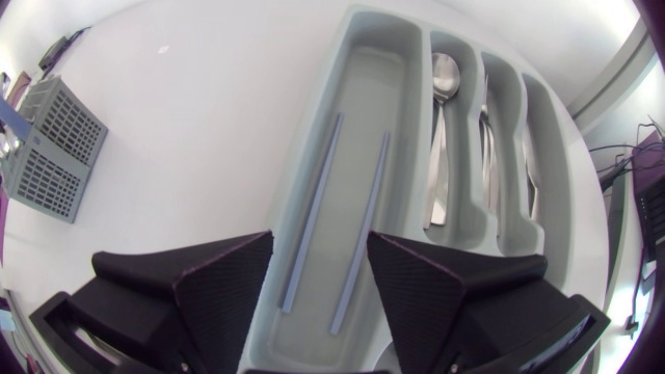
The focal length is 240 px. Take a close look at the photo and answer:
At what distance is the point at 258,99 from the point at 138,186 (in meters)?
0.158

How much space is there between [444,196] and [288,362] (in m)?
0.188

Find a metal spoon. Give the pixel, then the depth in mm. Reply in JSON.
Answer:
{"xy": [445, 78], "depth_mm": 220}

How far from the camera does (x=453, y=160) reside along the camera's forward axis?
201 millimetres

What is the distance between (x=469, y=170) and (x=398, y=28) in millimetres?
168

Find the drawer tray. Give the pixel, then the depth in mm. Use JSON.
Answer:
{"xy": [366, 83], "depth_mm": 236}

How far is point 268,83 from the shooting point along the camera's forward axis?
0.237 metres

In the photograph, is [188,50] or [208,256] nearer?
[208,256]

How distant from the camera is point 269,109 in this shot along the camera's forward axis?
22.3cm

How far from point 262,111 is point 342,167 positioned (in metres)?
0.097

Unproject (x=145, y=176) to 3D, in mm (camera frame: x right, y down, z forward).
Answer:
(-183, 1, 195)

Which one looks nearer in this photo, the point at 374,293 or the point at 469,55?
the point at 374,293

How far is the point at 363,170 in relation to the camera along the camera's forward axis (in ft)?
0.657

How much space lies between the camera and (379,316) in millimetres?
123

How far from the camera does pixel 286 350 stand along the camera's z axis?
0.467ft

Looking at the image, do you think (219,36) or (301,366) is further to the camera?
(219,36)

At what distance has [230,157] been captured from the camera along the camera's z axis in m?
0.203

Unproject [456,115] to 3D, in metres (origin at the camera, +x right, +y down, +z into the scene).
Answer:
(0.143, -0.063, 0.218)

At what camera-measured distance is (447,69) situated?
0.722 ft
